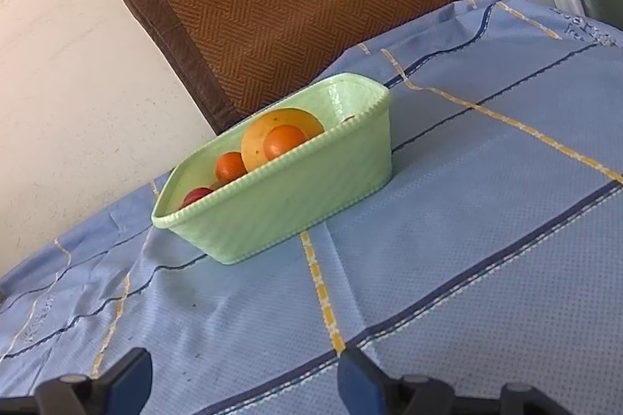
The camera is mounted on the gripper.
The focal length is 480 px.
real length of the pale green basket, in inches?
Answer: 6.0 in
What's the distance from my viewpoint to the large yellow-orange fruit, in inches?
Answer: 12.7 in
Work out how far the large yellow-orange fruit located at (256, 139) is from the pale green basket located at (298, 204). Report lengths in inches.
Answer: 2.6 in
